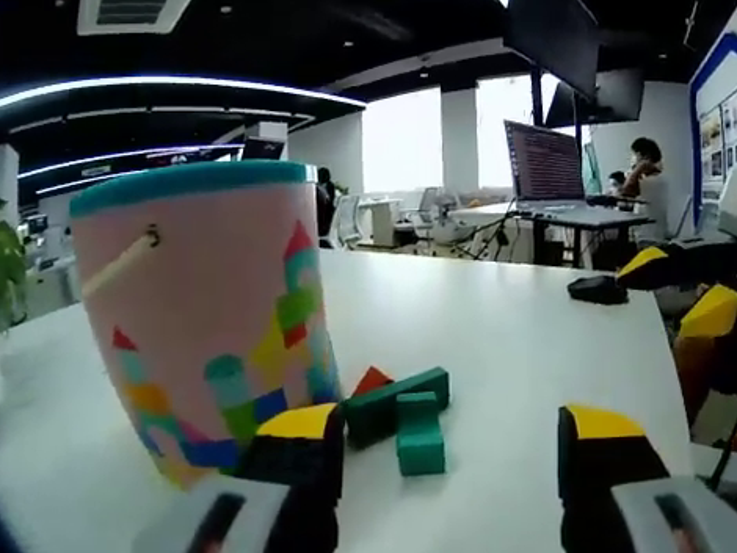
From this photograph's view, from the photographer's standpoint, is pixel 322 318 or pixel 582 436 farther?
pixel 322 318

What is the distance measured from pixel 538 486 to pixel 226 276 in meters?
0.218

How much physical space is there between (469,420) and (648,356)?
8.51 inches

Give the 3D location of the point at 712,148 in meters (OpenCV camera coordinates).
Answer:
(3.328, -1.314, 1.697)

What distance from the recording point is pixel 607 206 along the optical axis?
1054mm

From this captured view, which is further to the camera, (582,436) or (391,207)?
(391,207)

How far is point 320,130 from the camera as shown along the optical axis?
6.180 metres

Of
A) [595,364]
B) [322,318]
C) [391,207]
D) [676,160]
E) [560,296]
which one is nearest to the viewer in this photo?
[322,318]

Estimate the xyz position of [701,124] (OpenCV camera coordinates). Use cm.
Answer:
(355.5, -173.0, 189.4)

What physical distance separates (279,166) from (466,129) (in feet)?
16.576

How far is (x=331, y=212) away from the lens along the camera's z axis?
2.753 meters

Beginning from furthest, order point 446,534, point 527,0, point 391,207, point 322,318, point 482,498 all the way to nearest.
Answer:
point 391,207, point 527,0, point 322,318, point 482,498, point 446,534

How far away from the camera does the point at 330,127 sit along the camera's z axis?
602.5 cm

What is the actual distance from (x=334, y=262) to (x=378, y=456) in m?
0.682

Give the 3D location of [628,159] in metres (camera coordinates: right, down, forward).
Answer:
(3.157, -1.497, 2.961)

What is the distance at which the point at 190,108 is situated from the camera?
430.5 cm

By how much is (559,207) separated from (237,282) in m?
0.889

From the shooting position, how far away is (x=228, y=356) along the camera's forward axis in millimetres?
159

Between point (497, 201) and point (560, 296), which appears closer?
point (560, 296)

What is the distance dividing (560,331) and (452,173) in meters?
4.848

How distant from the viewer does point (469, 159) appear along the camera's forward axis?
455.6 centimetres

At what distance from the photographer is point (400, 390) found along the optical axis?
0.243m

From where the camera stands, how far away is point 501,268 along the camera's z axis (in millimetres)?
657
